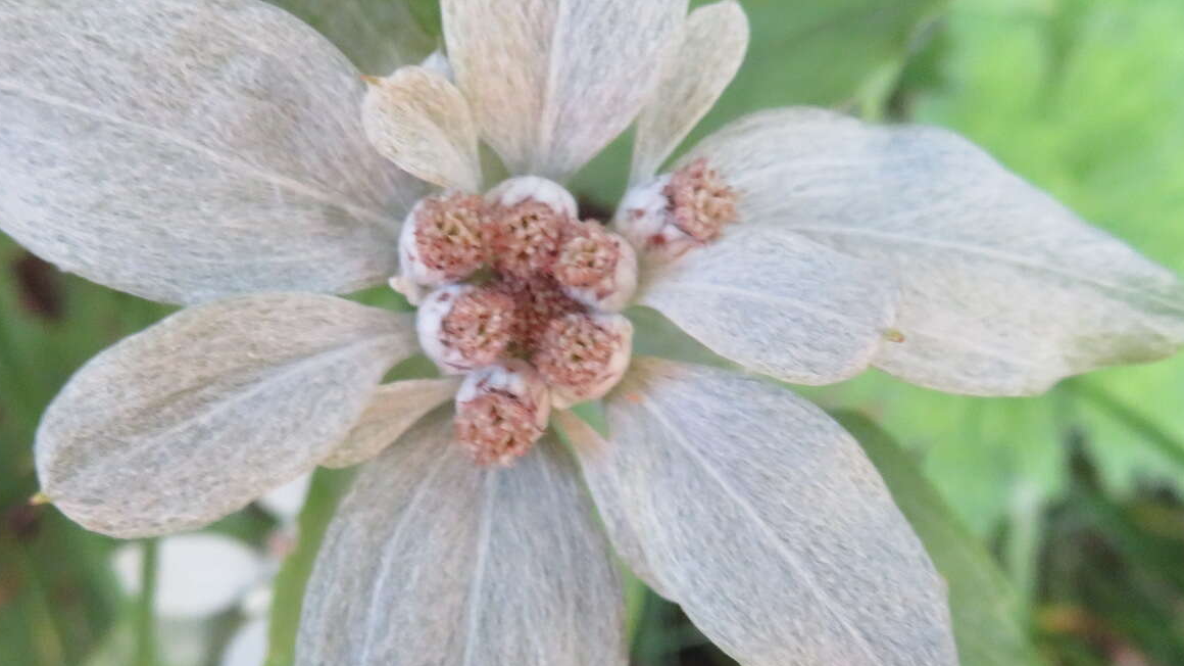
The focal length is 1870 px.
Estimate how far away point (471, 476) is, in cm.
8.9
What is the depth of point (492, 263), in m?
0.087
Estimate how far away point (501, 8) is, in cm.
8.4
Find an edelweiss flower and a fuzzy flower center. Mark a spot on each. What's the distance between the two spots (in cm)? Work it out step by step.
Edelweiss flower: pixel (510, 344), depth ≈ 8.7 cm
Fuzzy flower center: pixel (516, 306), depth ≈ 8.6 cm
Offset in the image plane ≈ 0.2 cm
Depth offset = 8.7 − 8.6 = 0.1 cm
Distance = √(offset in the image plane² + depth offset²) = √(0.2² + 0.1²) = 0.2 cm
